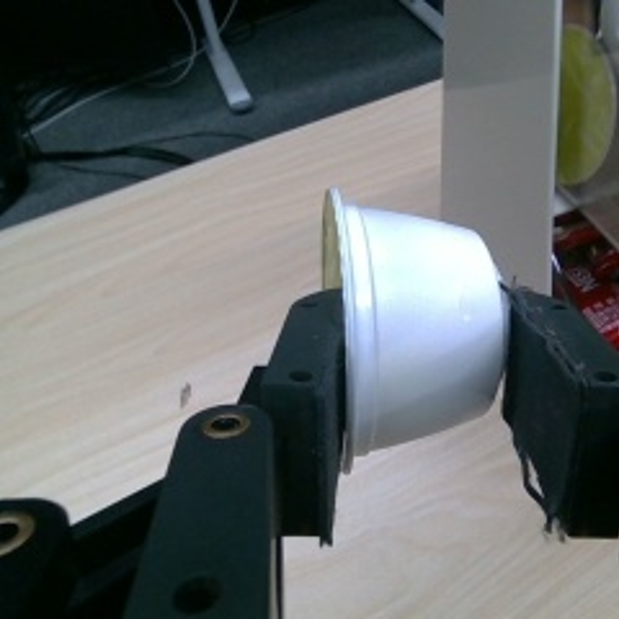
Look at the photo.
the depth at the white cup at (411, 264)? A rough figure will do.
97 millimeters
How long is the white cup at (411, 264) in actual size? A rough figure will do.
41 millimeters
